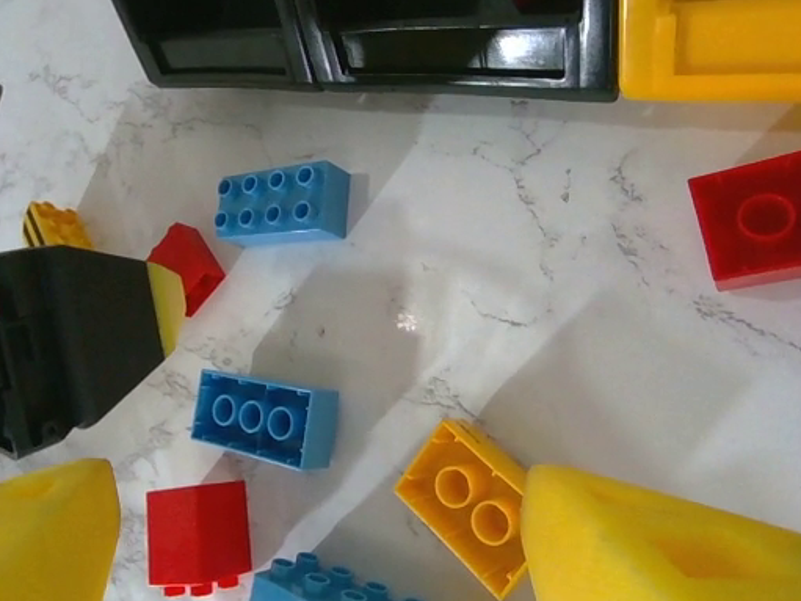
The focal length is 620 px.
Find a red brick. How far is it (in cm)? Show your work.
Pixel: (199, 534)
Edges: (195, 486), (201, 597)
Size in the image = √((201 − 195)² + (597 − 486)²) = 111 px
Real size ≈ 4.4 cm
Distance = focal length × real size / size in the image = 620 × 4.4 / 111 = 24.6 cm
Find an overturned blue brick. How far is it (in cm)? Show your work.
Pixel: (265, 418)
Edges: (259, 458), (272, 381)
Size in the image = √((272 − 259)² + (458 − 381)²) = 78 px
Real size ≈ 3.2 cm
Distance = focal length × real size / size in the image = 620 × 3.2 / 78 = 25.4 cm
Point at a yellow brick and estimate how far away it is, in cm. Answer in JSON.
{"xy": [474, 504], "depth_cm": 20.3}
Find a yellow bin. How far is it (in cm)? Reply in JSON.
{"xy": [695, 14], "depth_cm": 16.9}
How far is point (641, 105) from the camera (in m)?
0.217
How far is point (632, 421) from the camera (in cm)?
19.8
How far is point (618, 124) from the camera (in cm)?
22.0
